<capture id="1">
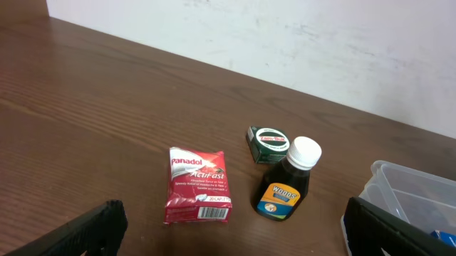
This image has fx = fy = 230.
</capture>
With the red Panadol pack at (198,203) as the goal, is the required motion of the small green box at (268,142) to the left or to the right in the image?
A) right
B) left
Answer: B) left
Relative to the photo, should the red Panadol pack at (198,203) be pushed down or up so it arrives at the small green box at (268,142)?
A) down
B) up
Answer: B) up
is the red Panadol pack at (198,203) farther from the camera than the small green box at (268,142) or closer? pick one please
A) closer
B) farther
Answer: A) closer
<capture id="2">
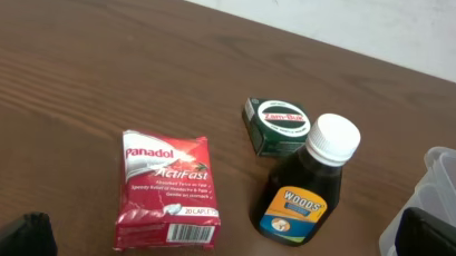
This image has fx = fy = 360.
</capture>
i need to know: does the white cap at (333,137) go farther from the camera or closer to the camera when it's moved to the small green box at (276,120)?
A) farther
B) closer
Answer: A) farther
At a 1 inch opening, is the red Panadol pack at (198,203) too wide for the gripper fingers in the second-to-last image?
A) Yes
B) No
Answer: A) Yes
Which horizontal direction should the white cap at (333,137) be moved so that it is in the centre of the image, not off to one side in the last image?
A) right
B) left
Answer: B) left
